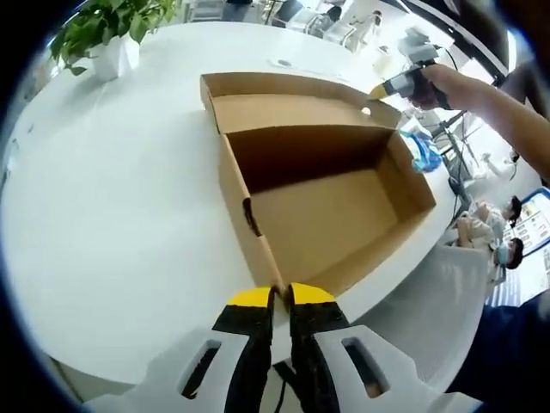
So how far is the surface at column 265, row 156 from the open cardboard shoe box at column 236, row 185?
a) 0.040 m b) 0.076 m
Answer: b
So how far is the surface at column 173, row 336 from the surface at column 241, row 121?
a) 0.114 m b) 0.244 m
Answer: b
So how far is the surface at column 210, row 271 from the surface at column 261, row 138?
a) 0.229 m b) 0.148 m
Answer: b
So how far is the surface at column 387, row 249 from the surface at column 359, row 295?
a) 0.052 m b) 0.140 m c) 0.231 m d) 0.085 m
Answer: d
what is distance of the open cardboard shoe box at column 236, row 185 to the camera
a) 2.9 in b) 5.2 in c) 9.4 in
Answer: b
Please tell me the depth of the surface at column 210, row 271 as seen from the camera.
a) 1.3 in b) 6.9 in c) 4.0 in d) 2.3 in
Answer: b
